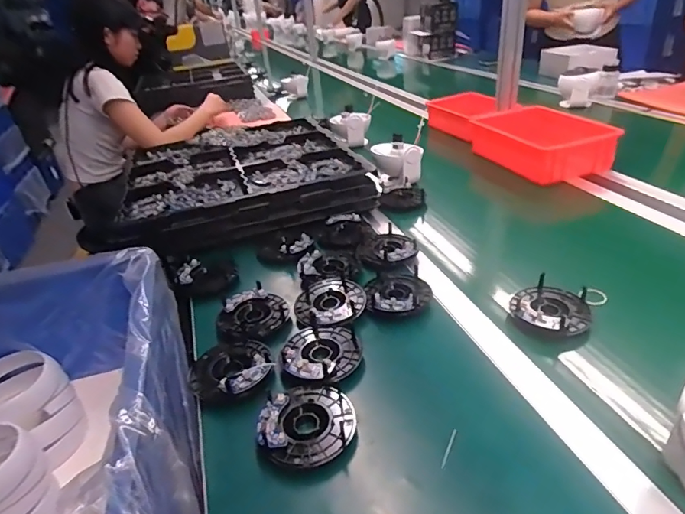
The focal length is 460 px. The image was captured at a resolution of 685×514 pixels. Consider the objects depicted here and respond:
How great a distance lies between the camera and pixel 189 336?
0.647 metres

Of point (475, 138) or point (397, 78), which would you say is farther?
point (397, 78)

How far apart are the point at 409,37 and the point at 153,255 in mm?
2398

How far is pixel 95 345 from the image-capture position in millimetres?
662

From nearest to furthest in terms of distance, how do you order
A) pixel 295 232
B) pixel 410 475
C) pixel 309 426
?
pixel 410 475 < pixel 309 426 < pixel 295 232

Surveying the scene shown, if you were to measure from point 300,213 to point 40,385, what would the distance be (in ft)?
1.592

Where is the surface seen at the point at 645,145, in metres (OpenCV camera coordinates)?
(0.981, -0.360, 1.490)

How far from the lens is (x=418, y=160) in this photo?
101.7 centimetres

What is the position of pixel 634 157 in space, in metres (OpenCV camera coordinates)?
(0.965, -0.328, 1.523)

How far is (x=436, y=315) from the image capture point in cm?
62.5

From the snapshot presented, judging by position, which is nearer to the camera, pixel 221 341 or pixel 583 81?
pixel 221 341

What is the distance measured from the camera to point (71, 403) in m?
0.600

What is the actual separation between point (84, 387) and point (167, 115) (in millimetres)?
1247

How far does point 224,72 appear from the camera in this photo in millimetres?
2146

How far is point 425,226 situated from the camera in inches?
50.46

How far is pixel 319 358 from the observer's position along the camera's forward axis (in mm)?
566

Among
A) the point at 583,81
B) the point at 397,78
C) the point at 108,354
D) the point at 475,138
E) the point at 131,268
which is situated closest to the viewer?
the point at 131,268

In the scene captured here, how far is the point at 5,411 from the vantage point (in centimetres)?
54.5

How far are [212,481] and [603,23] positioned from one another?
2214mm

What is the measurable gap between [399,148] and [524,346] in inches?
21.29

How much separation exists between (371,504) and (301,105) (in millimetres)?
1739

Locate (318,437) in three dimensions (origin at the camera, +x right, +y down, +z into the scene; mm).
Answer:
(-25, 184, 469)
